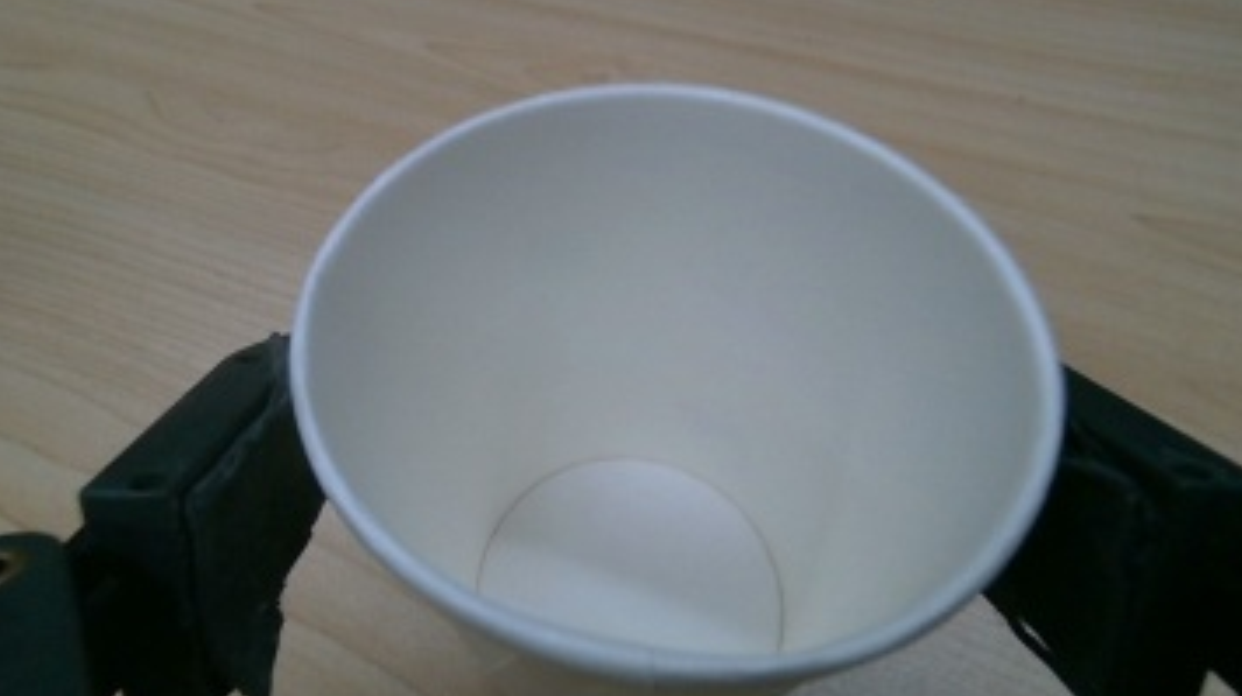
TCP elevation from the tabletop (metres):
0.049
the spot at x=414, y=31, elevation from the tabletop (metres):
0.000
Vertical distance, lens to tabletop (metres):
0.138
